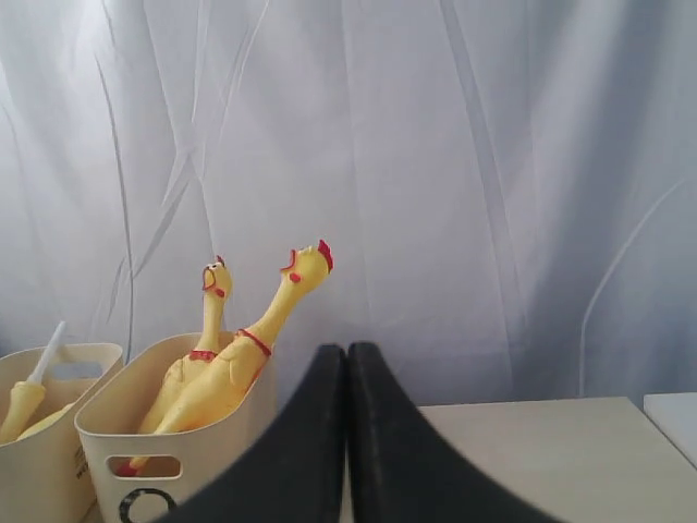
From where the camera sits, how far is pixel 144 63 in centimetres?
83.5

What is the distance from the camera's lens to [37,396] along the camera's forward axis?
717 millimetres

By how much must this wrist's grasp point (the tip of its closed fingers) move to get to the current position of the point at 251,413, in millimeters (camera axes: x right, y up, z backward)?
(-108, -164, -482)

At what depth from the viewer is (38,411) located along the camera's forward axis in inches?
30.12

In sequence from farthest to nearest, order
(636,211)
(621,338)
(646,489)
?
(621,338) → (636,211) → (646,489)

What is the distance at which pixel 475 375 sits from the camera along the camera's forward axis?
0.903m

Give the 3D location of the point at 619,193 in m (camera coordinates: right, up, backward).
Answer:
(0.404, 0.067, -0.806)

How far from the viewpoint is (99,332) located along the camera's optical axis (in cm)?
96.4

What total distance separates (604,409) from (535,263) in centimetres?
22.9

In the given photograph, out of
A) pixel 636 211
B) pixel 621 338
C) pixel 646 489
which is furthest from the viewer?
pixel 621 338

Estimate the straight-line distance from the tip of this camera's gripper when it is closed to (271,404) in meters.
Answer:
0.626

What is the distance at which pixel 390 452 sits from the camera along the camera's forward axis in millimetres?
74

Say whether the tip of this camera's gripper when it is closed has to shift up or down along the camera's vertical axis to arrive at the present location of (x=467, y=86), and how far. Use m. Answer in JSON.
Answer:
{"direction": "up", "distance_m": 0.253}

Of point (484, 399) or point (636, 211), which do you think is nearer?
point (636, 211)

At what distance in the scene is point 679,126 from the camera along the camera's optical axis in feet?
2.537

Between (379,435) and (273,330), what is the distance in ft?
1.967

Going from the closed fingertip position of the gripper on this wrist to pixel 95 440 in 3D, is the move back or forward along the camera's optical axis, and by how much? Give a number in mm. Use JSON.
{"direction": "forward", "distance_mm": 415}

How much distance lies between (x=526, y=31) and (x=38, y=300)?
3.010ft

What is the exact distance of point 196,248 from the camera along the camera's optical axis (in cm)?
90.1

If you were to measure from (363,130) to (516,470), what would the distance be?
0.506 m

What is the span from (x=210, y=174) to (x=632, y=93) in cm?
63.9

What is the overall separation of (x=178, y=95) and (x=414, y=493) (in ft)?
2.822

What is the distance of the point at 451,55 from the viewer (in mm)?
776

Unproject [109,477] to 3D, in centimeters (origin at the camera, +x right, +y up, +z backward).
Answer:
(-24.1, -24.2, -54.8)

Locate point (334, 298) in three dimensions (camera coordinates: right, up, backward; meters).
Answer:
(-0.022, -0.099, -0.893)

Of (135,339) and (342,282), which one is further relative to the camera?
(135,339)

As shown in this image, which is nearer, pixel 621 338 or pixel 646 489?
pixel 646 489
